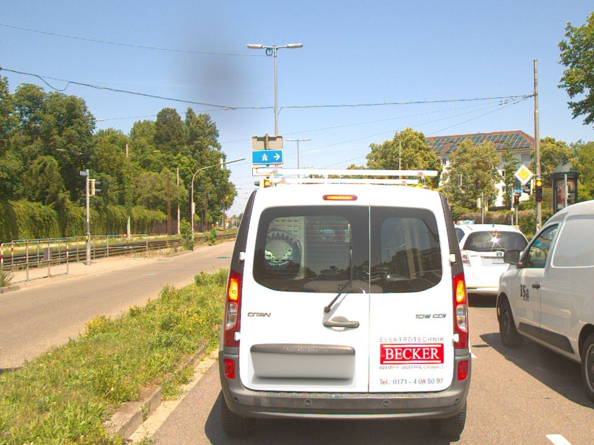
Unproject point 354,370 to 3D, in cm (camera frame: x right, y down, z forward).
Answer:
(37, 91, 435)

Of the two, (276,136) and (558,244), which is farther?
(276,136)

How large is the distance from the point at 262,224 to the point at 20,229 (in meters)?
49.8

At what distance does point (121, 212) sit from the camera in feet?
253

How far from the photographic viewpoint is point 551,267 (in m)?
7.16

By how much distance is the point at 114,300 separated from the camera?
46.7 ft

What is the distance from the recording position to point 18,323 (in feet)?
36.4

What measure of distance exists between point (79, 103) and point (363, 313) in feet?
224

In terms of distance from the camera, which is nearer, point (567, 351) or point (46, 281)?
point (567, 351)

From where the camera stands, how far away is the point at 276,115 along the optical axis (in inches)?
1128

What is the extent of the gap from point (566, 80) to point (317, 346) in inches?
1557

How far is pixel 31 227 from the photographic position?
52276mm

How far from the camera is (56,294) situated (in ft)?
52.3

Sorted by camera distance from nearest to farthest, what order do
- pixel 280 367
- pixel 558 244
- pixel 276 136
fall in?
pixel 280 367, pixel 558 244, pixel 276 136

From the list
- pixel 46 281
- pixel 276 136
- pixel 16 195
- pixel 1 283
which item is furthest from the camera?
pixel 16 195

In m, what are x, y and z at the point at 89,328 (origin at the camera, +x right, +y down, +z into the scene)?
(-3.04, 1.49, 10.18)

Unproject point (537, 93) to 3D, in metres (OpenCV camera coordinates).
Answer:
(14.43, -7.37, 39.81)

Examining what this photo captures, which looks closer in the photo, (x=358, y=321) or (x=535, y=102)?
(x=358, y=321)

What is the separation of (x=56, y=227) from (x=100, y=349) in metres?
53.0

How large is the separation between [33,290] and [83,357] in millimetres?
10974

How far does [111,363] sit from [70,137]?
6304 cm

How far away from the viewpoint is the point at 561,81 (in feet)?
130

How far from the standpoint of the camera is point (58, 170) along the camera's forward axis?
58.8 m
